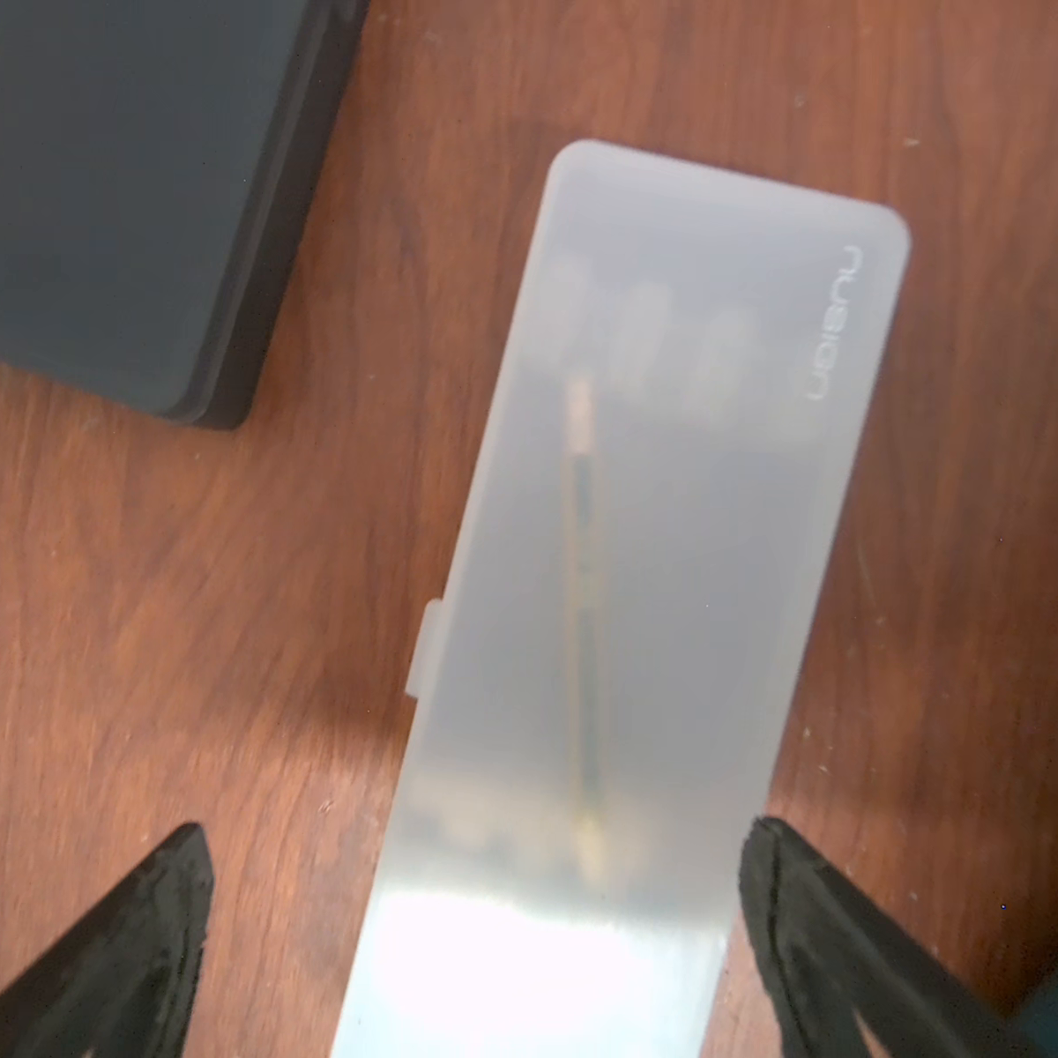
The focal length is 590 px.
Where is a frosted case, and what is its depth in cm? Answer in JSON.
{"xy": [656, 549], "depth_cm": 11.9}
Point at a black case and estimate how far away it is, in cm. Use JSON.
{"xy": [105, 201], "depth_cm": 12.6}
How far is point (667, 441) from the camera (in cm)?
12.0
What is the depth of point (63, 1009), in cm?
6.1
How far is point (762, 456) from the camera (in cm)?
11.8
